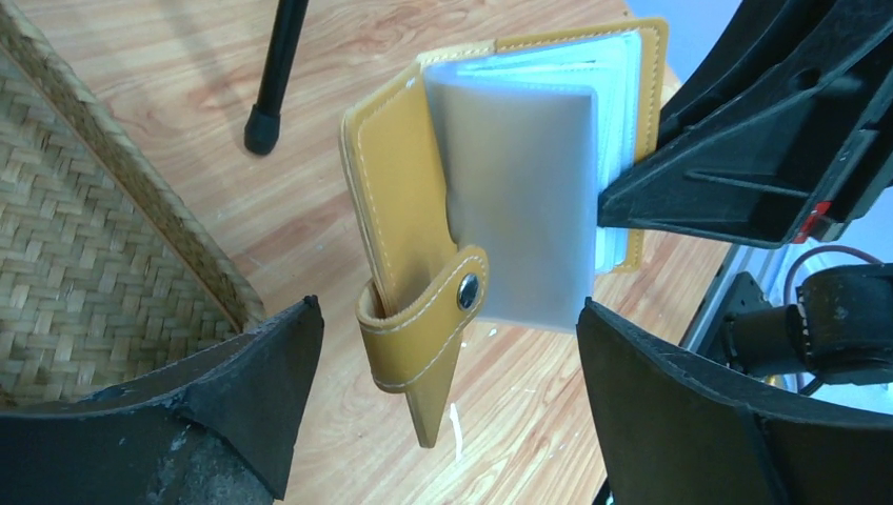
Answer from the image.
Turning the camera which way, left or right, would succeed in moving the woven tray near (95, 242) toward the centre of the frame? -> left
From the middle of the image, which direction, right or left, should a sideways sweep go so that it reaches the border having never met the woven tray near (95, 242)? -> right
